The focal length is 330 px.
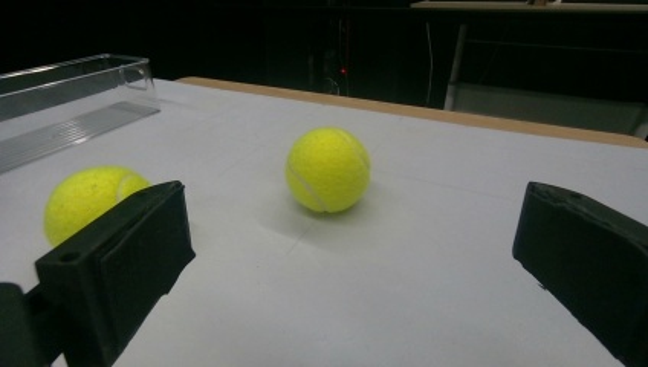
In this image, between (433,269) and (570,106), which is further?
(570,106)

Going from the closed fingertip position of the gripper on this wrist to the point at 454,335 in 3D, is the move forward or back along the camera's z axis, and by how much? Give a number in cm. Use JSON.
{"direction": "forward", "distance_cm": 6.5}

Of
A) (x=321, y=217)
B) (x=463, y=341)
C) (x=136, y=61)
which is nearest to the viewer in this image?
(x=463, y=341)

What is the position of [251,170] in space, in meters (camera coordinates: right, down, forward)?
(-0.071, -0.012, 0.328)

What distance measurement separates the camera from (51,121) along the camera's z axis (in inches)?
14.43

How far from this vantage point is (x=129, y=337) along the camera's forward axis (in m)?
0.065

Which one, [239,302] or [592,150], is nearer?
[239,302]

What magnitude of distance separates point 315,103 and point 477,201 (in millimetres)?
285

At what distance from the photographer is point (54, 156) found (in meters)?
0.360

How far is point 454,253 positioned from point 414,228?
0.034 m

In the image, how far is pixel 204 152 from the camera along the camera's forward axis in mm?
363

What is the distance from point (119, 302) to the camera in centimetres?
6.2

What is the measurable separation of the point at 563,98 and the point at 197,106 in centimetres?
149.4

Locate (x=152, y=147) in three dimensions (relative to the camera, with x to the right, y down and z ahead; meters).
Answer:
(-0.194, -0.040, 0.376)

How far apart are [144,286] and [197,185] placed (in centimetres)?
24.9

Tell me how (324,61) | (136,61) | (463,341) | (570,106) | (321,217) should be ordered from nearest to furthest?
(463,341)
(321,217)
(136,61)
(570,106)
(324,61)

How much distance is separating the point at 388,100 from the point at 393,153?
57.31 inches

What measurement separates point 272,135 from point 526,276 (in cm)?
29.2

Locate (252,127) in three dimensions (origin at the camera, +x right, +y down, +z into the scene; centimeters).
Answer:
(-8.8, -7.0, 41.7)

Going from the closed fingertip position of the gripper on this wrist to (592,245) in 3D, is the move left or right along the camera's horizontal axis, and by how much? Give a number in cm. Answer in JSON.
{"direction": "right", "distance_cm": 4.8}

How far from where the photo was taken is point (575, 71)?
1.318 metres

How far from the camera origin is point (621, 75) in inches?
49.90

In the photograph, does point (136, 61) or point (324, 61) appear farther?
point (324, 61)

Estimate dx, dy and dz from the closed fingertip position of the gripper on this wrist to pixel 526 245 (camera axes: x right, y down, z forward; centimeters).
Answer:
(4.4, 1.0, -2.6)

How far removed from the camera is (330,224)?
0.257 m

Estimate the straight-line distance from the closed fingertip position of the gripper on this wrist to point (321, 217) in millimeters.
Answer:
153

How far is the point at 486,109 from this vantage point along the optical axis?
1.521 m
